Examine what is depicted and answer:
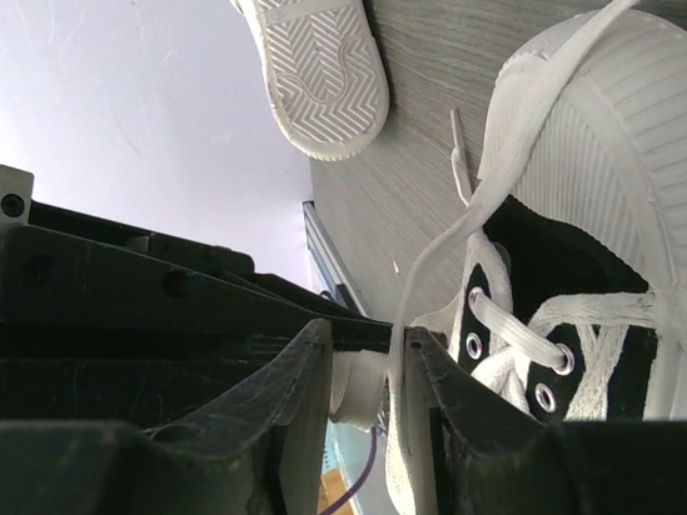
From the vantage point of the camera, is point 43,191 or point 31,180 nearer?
point 31,180

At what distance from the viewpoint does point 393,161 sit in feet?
1.257

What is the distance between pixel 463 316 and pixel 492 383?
0.028m

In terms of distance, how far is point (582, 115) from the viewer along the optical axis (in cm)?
12.2

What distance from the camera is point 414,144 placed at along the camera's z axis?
336 millimetres

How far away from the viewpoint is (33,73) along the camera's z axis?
0.645m

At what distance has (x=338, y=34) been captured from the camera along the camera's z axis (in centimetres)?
35.0

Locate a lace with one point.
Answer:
(402, 459)

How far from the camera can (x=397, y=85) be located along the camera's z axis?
34.5 cm

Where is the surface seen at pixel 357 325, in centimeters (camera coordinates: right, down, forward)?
(0.4, 2.0, 15.8)

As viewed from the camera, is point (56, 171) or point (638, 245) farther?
point (56, 171)

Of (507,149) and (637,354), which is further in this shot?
(507,149)

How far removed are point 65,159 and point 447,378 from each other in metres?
0.722

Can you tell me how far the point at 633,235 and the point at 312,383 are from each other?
7.7 cm

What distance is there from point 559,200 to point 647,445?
0.369 feet

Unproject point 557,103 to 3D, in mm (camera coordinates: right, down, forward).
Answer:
(52, -38, 129)

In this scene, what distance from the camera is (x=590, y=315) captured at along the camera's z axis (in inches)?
5.04

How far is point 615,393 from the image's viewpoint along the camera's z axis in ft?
0.418
